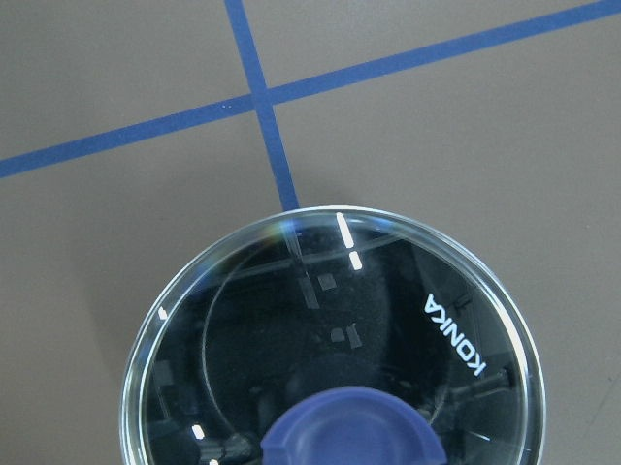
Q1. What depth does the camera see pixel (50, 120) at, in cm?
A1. Approx. 26.2 cm

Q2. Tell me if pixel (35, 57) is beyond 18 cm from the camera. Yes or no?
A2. Yes

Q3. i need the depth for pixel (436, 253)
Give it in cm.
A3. Approx. 22.0 cm

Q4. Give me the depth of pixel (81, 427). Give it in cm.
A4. Approx. 27.1 cm

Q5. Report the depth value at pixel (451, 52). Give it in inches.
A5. Approx. 10.5 in

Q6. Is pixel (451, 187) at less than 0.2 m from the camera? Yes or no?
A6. No

